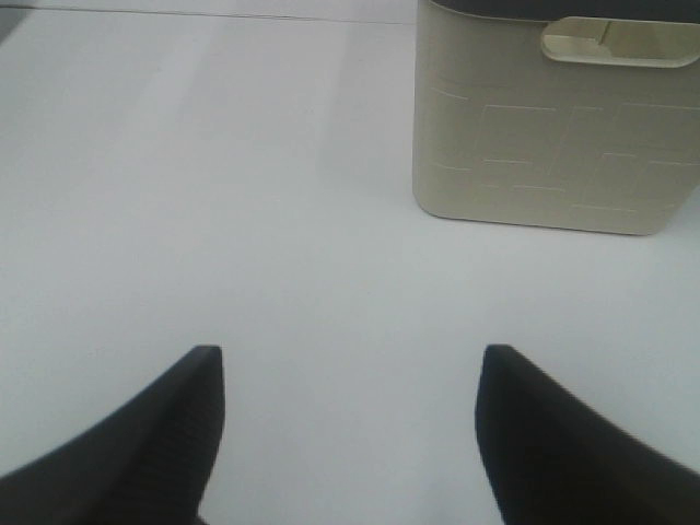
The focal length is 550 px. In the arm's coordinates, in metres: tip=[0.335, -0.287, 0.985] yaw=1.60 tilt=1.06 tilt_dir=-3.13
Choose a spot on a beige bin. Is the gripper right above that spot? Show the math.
Beige bin: pixel (551, 143)
Spot straight below the gripper: below the image
Error right in the image: about 0.152 m
Error up in the image: about 0.251 m
Image right, in the arm's axes = (cos(yaw), sin(yaw)) = (cos(1.60), sin(1.60)) = (-0.029, 1.000)
Image up, in the arm's axes = (-sin(yaw), cos(yaw)) = (-1.000, -0.029)
Move = error right * image right + error up * image up = 0.152 * (-0.029, 1.000) + 0.251 * (-1.000, -0.029) = (-0.255, 0.145) m
New position = tip + move = (0.335, -0.287) + (-0.255, 0.145) = (0.080, -0.142) m
Distance to move = sqrt((-0.255)^2 + 0.145^2) = 0.293 m
Lined up (within 0.02 m)? 0.293 >= 0.02, so no
